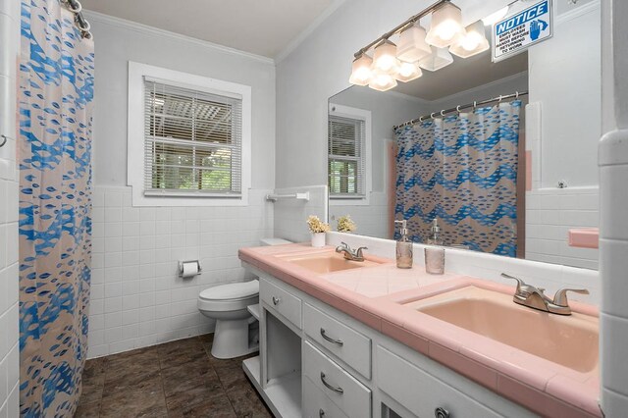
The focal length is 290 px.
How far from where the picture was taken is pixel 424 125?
4.95 ft

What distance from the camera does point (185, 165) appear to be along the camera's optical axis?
8.50 ft

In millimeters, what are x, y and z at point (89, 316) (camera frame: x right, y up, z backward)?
(-1716, -822, -2252)

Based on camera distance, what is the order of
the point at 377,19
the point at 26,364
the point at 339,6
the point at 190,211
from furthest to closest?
the point at 190,211 > the point at 339,6 > the point at 377,19 > the point at 26,364

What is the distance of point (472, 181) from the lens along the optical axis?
1.27 meters

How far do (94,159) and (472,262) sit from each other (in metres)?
2.62

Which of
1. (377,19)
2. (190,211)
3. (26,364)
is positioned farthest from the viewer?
(190,211)

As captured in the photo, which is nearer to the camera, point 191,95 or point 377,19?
point 377,19

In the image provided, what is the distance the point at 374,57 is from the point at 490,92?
698mm

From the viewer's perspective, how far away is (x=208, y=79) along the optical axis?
8.70 feet

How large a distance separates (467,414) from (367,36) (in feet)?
6.38

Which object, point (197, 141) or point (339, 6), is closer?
point (339, 6)

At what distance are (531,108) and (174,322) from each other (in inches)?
111

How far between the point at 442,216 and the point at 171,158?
2213mm

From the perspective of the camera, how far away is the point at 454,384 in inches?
26.3

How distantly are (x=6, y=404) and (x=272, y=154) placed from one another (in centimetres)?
251

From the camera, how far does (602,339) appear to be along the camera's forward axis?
44cm

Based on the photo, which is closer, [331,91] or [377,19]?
[377,19]

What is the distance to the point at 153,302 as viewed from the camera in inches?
97.0

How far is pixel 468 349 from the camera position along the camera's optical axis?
63cm

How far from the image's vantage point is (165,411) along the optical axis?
1680 millimetres

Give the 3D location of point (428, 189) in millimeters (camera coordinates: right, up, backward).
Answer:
(577, 97, -1486)

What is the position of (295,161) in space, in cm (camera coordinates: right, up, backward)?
(-16, 42, -262)
